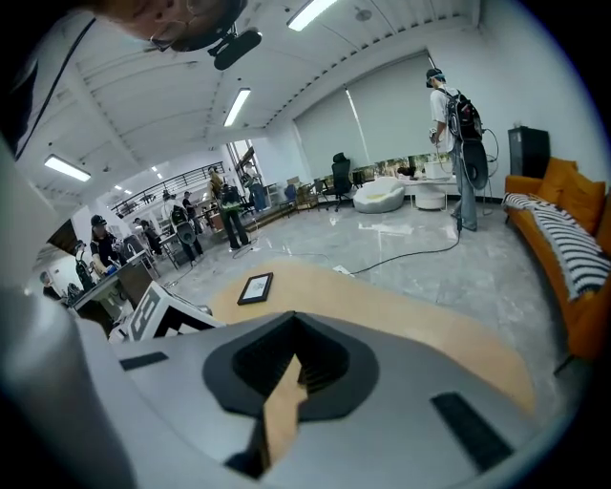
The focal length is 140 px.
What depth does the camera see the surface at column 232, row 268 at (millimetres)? 1851 mm
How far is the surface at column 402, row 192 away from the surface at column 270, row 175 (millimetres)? 4266 mm
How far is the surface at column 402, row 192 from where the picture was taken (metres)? 1.894 m
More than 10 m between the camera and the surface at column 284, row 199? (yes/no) no
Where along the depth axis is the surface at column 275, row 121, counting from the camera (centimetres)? 343.2 cm
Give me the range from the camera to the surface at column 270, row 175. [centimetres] 483.8 cm
